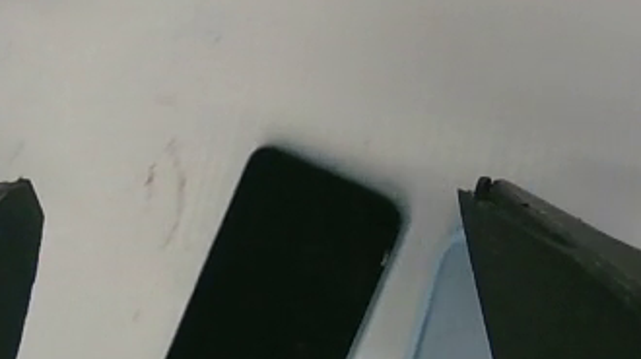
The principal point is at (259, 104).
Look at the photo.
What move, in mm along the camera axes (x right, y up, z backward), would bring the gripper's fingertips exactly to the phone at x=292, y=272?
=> (14, -47, -142)
